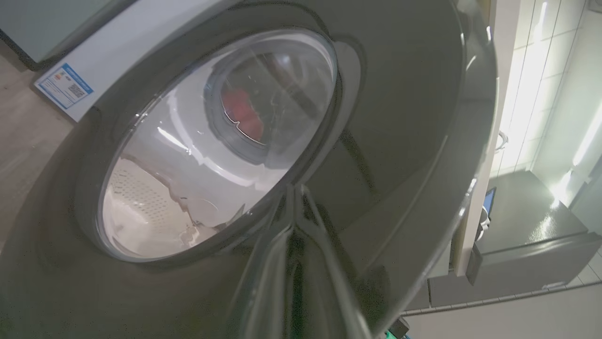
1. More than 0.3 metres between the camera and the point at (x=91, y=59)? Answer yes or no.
Yes.
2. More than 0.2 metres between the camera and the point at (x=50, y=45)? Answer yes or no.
Yes.
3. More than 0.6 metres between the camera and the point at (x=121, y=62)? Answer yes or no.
No.
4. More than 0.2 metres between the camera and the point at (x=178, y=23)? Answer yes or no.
Yes.
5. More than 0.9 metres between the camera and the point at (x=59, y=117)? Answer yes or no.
No.
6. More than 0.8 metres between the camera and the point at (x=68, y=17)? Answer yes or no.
No.
